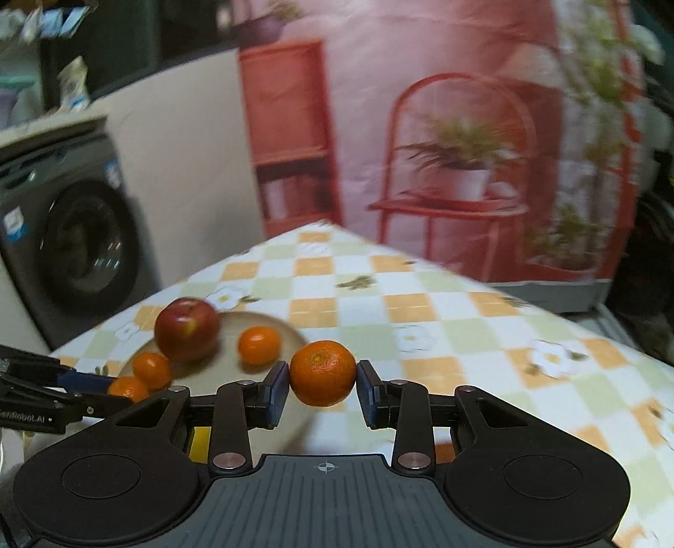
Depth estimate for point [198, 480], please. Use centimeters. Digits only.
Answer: 4.9
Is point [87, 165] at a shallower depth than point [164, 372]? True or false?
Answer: False
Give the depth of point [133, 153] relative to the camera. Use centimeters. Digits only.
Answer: 97.7
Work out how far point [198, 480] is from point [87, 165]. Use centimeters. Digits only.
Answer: 121.9
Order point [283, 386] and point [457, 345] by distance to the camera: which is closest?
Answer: point [283, 386]
